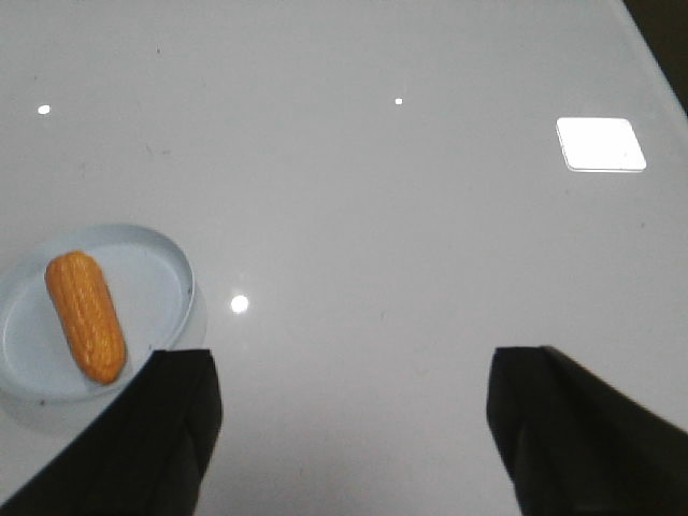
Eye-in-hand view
What distance separates the corn at column 85, row 314 from the camera, in millimetres? Just the number.
439

I'd like the distance from the camera to the scale at column 357, row 341. I need it in millimetres. Just the number.
Not in this picture

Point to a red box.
Not visible

how far away is the point at column 586, row 296 from the plate at column 162, row 282
I need it in millimetres. Just the number.
388

Can you tell me whether the point at column 232, row 28 or the point at column 526, row 148 is closer to the camera?
point at column 526, row 148

